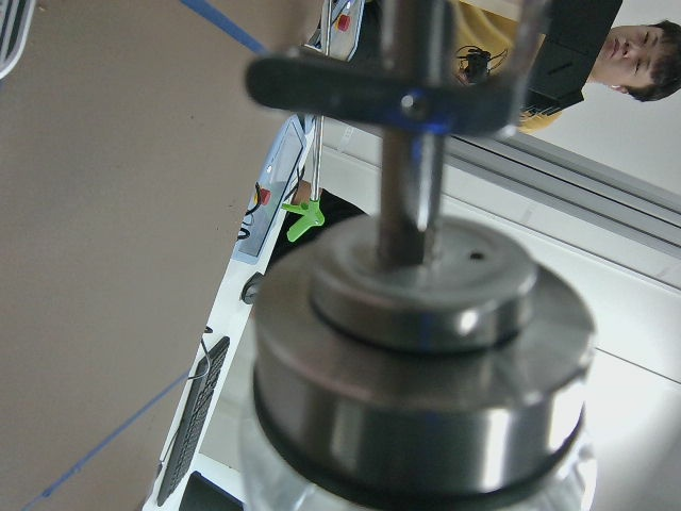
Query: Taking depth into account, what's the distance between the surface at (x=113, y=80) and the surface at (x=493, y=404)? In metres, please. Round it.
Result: ~0.27 m
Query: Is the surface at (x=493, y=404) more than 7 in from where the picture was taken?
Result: no
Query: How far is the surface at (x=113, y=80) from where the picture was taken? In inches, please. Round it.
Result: ~11 in
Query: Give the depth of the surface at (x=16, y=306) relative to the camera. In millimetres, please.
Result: ~276 mm
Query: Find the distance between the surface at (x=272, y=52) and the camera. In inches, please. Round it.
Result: ~19 in
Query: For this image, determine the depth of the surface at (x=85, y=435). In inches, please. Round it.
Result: ~17 in
